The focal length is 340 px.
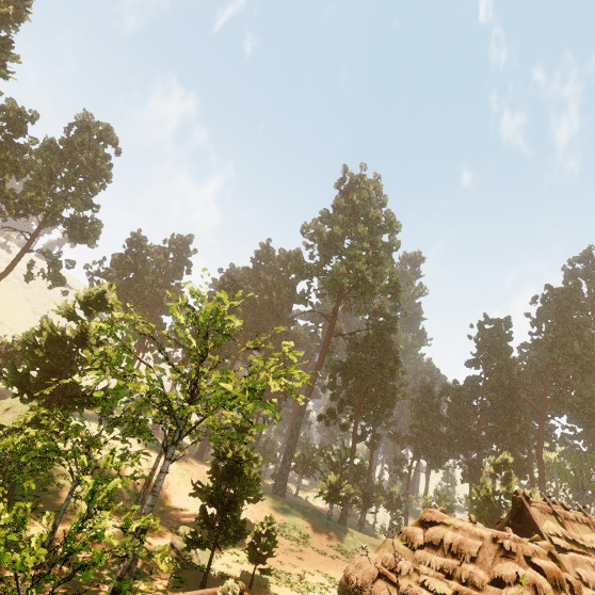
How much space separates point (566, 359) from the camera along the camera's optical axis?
5063 centimetres

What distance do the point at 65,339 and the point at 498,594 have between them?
24.0 m

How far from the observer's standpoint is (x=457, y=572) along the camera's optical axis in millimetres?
9748

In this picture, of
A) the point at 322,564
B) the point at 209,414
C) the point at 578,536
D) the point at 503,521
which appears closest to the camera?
the point at 209,414

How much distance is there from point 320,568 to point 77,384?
71.8 feet

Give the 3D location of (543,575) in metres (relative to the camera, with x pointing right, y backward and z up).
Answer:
(7.19, -9.45, -8.13)

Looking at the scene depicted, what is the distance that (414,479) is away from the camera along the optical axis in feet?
223

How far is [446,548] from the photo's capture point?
34.4 ft

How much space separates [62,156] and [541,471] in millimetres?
72169

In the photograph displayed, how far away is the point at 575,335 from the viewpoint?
51.3 meters

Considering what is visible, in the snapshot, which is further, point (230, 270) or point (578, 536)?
point (230, 270)

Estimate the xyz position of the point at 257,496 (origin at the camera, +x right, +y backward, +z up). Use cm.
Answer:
(-357, -2989, -1792)

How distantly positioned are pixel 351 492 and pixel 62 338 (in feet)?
100

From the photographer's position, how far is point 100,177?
3891 cm

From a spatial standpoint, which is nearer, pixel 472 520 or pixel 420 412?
pixel 472 520

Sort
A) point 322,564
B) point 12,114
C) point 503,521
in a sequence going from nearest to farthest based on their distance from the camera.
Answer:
point 503,521 < point 322,564 < point 12,114

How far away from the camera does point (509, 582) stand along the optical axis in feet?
29.6

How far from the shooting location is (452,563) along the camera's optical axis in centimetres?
999

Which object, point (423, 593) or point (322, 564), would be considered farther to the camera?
point (322, 564)

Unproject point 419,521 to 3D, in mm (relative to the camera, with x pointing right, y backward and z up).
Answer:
(4428, -11881, -8141)

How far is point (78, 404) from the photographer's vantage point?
69.6 feet

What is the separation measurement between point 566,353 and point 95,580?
62170 mm

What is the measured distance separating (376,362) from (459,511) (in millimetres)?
50931
